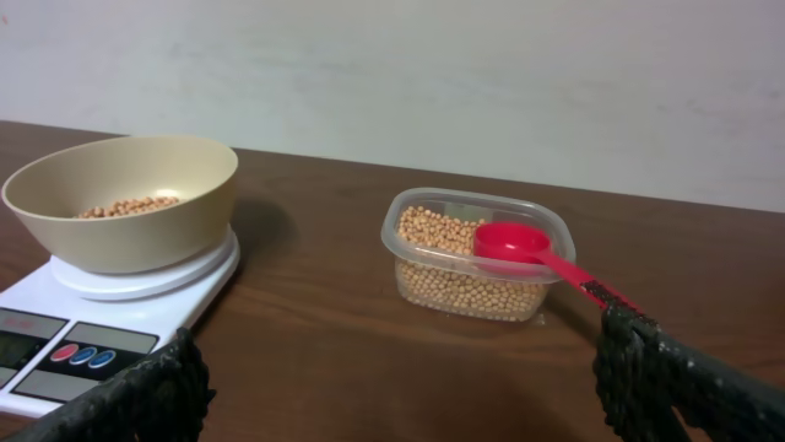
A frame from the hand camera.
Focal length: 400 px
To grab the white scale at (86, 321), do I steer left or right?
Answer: left
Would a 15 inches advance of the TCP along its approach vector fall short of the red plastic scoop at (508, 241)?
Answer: nope
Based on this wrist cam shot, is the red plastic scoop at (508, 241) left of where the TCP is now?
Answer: nope
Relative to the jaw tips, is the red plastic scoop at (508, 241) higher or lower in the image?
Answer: higher
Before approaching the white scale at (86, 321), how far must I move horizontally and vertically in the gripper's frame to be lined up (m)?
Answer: left: 0.225 meters, then down: 0.119 meters
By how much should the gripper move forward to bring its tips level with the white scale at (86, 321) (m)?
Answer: about 0.161 meters
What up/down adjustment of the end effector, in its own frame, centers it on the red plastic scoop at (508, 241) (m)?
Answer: down: 0.090 meters
